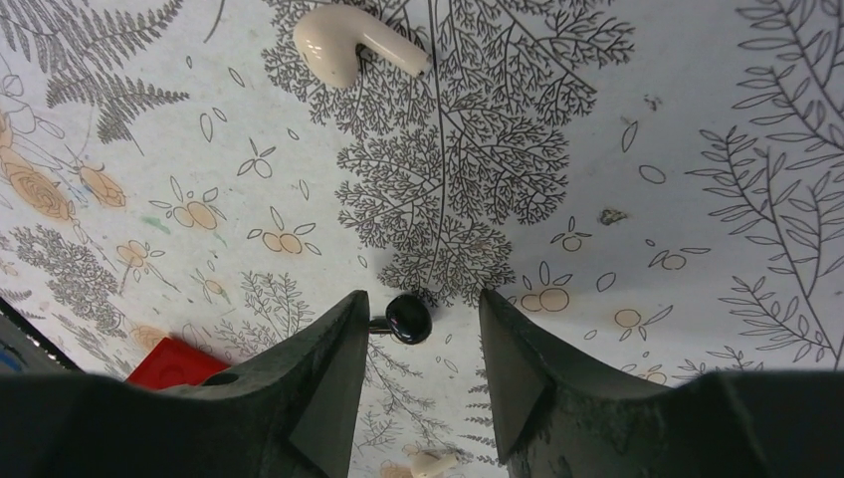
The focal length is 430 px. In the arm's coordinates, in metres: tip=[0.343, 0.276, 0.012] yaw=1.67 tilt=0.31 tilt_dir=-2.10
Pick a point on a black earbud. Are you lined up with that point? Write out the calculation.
Black earbud: pixel (405, 323)
Where the gripper would land: (428, 283)
Error right in the picture ≈ -0.006 m
Error up in the picture ≈ -0.013 m
Picture right, in the arm's axes = (cos(yaw), sin(yaw)) = (cos(1.67), sin(1.67)) = (-0.099, 0.995)
Picture up, in the arm's axes = (-sin(yaw), cos(yaw)) = (-0.995, -0.099)
Move = error right * picture right + error up * picture up = -0.006 * (-0.099, 0.995) + (-0.013) * (-0.995, -0.099) = (0.014, -0.005) m
Target = tip + move = (0.343, 0.276) + (0.014, -0.005) = (0.357, 0.271) m
Length of the move = sqrt(0.014^2 + (-0.005)^2) = 0.015 m
Lined up (within 0.02 m)? 0.015 < 0.02, so yes
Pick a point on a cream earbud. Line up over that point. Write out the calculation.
Cream earbud: pixel (335, 27)
Where the gripper would land: (428, 283)
Error right in the picture ≈ -0.019 m
Error up in the picture ≈ 0.085 m
Picture right, in the arm's axes = (cos(yaw), sin(yaw)) = (cos(1.67), sin(1.67)) = (-0.099, 0.995)
Picture up, in the arm's axes = (-sin(yaw), cos(yaw)) = (-0.995, -0.099)
Move = error right * picture right + error up * picture up = -0.019 * (-0.099, 0.995) + 0.085 * (-0.995, -0.099) = (-0.083, -0.027) m
Target = tip + move = (0.343, 0.276) + (-0.083, -0.027) = (0.260, 0.249) m
Length of the move = sqrt((-0.083)^2 + (-0.027)^2) = 0.087 m
Lined up already (within 0.02 m)? 0.087 >= 0.02, so no
